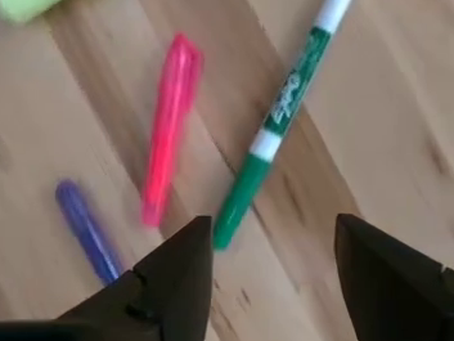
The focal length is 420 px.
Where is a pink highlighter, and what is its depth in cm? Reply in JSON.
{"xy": [184, 58], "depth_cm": 18.4}
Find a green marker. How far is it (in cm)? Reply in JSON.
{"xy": [299, 81], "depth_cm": 17.9}
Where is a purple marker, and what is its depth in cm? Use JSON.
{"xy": [104, 260], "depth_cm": 19.7}
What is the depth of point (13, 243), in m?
0.207
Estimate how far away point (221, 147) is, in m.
0.193
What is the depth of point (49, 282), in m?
0.207
